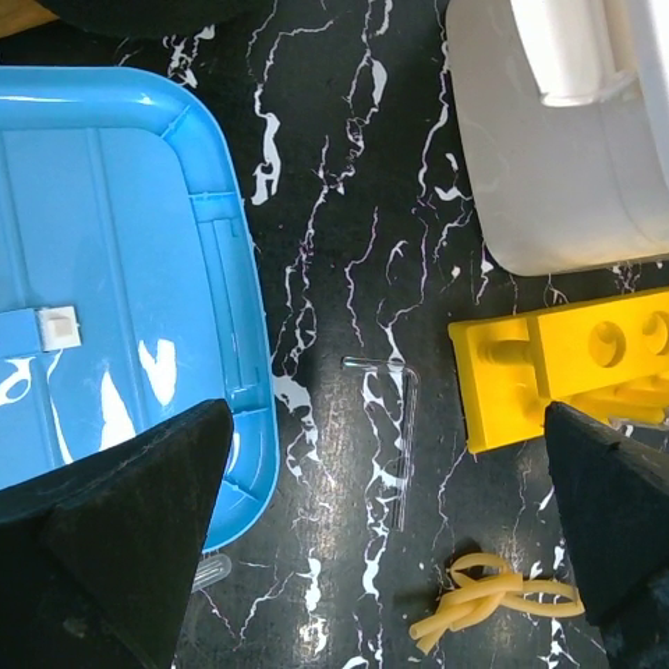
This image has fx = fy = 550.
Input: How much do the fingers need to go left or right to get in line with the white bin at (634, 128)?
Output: 87 mm to the right.
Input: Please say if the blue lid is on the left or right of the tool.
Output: Left.
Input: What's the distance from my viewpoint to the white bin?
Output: Approx. 189 mm.
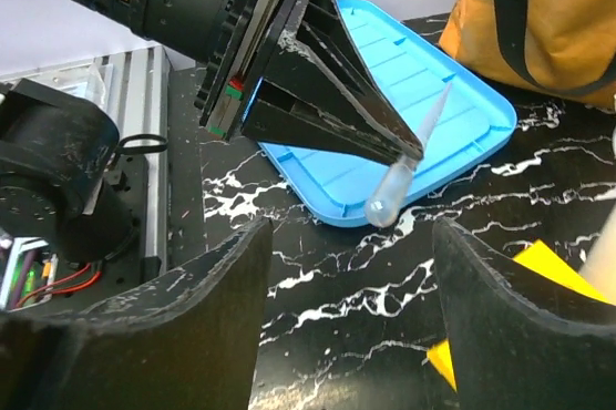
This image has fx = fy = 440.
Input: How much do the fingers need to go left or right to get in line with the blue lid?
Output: 67 mm to the right.
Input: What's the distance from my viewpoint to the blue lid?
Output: Approx. 516 mm.
